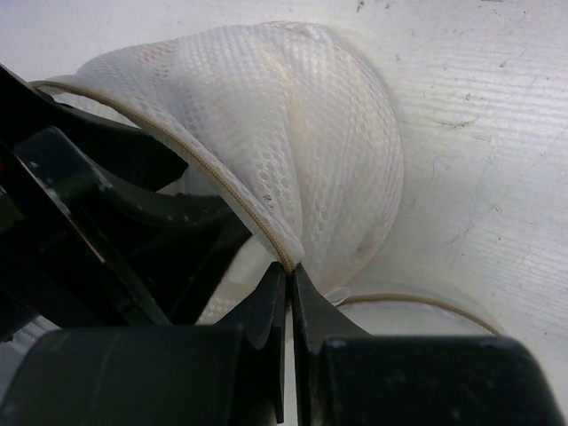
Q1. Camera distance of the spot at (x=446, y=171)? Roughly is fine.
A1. 0.18m

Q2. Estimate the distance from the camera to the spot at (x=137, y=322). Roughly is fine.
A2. 0.11m

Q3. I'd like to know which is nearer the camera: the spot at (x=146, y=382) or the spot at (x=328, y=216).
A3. the spot at (x=146, y=382)

